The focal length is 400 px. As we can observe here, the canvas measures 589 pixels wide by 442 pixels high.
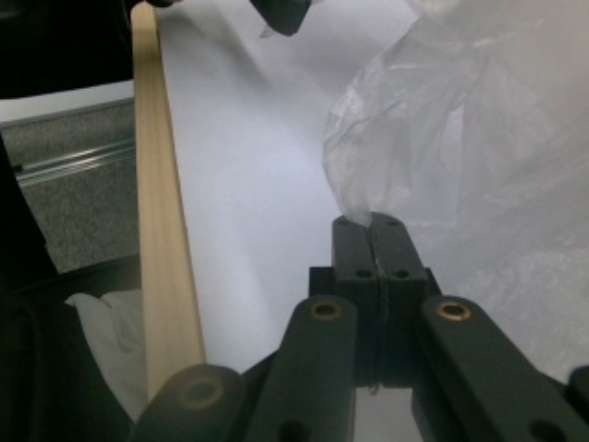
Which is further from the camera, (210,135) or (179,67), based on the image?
(179,67)

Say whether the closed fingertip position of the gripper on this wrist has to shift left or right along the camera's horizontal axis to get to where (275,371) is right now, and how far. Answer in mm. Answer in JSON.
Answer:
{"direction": "left", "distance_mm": 21}

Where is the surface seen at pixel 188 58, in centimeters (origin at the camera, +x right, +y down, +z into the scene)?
(-7.5, -11.7, 29.3)

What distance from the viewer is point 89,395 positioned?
0.857 feet

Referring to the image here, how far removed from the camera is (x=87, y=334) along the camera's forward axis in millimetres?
295

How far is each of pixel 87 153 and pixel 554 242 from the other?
1390 millimetres

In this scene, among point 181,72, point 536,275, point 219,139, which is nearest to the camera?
point 536,275

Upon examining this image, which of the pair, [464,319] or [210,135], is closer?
[464,319]

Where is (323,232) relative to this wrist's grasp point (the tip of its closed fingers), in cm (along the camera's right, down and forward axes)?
(-0.5, -0.1, 7.3)

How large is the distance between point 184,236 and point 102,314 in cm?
17.5

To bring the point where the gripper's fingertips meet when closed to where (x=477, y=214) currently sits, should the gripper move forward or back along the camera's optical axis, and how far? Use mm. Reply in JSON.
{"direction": "forward", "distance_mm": 65}

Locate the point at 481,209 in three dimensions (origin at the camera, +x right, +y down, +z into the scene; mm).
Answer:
(86, -6, 177)

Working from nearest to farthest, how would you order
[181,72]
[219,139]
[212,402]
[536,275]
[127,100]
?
[212,402], [536,275], [219,139], [181,72], [127,100]

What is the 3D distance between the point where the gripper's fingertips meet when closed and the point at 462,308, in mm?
44

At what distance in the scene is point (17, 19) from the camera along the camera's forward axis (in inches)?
10.26

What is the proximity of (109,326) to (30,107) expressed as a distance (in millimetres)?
1379

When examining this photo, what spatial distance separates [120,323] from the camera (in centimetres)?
31.3

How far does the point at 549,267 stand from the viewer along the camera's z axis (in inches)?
6.31

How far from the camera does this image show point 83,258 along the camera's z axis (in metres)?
1.05

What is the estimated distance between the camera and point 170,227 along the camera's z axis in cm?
19.1

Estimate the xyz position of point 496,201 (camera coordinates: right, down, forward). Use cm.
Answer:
(9.4, -0.9, 17.8)

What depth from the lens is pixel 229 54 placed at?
0.961 ft

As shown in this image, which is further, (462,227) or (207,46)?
(207,46)

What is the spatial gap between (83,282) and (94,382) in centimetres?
14.6

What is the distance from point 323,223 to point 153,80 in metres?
0.17

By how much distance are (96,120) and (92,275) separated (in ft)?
3.90

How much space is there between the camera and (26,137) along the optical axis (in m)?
1.38
